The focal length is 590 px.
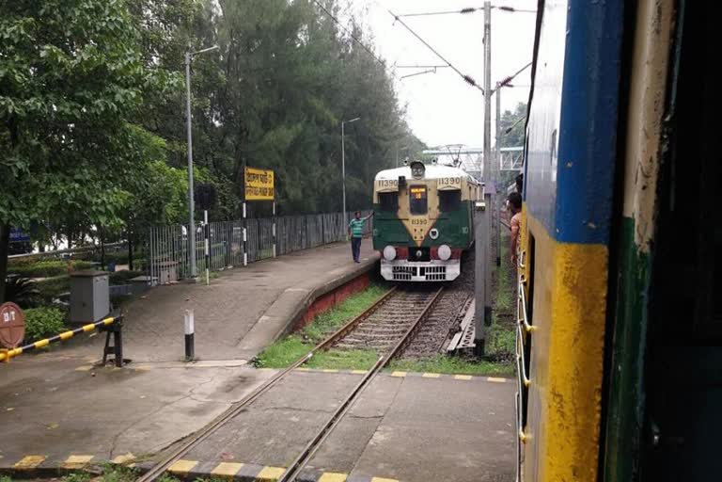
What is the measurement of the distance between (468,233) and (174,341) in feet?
27.5

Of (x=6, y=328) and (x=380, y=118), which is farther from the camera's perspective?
(x=380, y=118)

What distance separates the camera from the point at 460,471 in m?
4.63

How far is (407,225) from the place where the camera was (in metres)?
15.0

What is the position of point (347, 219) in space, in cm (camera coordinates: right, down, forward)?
(-73, -113, 3125)

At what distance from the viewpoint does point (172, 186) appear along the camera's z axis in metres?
12.9

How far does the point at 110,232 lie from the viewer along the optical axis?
38.0 feet

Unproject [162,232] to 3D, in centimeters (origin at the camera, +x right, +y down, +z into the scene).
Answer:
(-486, -20, 1430)

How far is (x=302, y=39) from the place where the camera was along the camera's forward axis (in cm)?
2181

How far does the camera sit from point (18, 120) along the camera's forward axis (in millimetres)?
8438

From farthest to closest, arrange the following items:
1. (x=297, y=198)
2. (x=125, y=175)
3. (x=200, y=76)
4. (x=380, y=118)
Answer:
(x=380, y=118) → (x=297, y=198) → (x=200, y=76) → (x=125, y=175)

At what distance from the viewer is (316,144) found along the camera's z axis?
23625 mm

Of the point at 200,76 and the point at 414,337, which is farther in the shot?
the point at 200,76

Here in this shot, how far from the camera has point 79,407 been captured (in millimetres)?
6266

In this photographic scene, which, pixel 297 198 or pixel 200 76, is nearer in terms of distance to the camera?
pixel 200 76

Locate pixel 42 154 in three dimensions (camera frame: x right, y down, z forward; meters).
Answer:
(-4.68, -1.27, 8.61)

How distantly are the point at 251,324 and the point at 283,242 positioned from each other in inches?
484

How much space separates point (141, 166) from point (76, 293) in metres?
3.07

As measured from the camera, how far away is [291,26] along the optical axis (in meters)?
20.8

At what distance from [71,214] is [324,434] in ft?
18.6

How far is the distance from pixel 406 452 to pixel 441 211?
10301mm

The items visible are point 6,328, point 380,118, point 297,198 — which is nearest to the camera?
point 6,328

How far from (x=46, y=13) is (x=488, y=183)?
7.31m
